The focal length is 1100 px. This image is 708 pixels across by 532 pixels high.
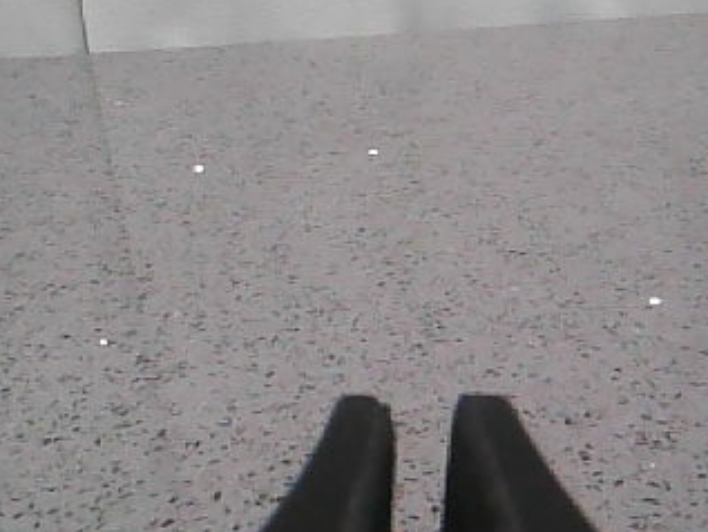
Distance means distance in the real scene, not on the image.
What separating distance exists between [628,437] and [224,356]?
0.387ft

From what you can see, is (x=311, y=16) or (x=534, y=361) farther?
(x=311, y=16)

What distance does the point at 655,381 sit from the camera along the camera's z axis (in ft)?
0.968

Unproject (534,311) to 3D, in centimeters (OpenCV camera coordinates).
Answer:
(5.5, 1.4, 33.3)

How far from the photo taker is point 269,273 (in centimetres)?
37.0

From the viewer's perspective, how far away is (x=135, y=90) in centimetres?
56.3

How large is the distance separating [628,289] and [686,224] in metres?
0.052

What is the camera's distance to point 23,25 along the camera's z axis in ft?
2.015

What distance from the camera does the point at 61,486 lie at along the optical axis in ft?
0.918

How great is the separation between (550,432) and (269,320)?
10.1 centimetres

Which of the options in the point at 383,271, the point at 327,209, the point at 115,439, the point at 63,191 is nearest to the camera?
the point at 115,439

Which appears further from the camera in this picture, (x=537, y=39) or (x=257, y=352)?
(x=537, y=39)

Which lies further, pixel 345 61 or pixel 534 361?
pixel 345 61

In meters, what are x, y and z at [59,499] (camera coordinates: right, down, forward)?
(-0.070, 0.055, 0.276)

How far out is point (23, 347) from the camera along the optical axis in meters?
0.341

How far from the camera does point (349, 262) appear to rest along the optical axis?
1.219 feet

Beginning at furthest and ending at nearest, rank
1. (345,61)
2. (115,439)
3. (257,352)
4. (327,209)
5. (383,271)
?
(345,61)
(327,209)
(383,271)
(257,352)
(115,439)

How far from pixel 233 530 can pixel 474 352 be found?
0.091m

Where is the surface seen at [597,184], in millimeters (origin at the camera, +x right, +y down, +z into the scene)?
(92, -31, 412)

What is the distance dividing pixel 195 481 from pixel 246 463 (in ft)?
0.042

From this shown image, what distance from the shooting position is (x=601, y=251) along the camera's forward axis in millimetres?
364

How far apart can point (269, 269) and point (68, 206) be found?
10.7cm

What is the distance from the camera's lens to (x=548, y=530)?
0.287ft
